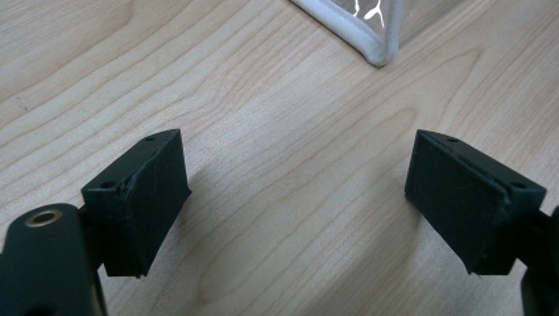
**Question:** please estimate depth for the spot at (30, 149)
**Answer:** 106 mm.

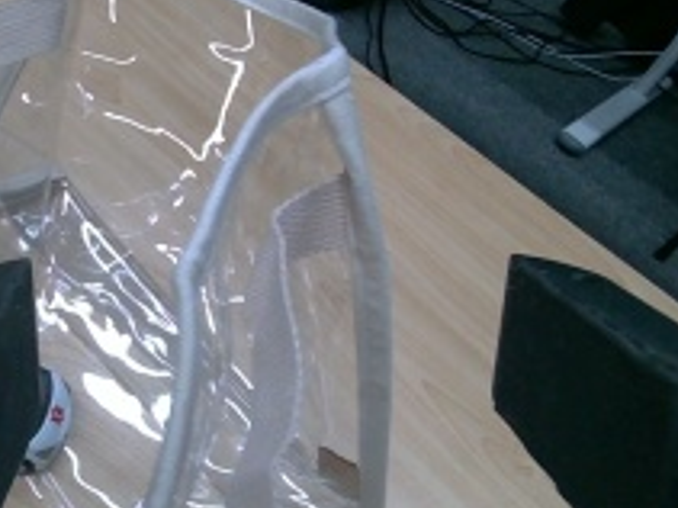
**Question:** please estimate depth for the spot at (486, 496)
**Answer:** 344 mm.

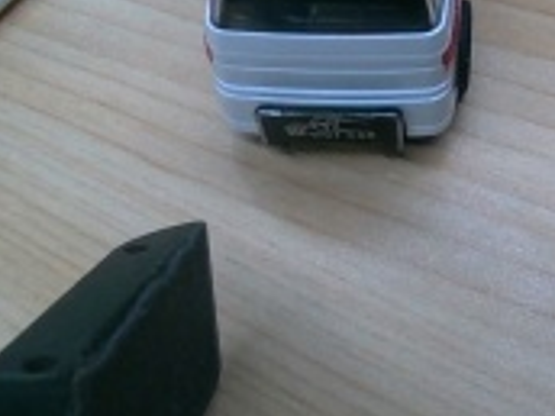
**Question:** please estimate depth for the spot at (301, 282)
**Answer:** 111 mm.

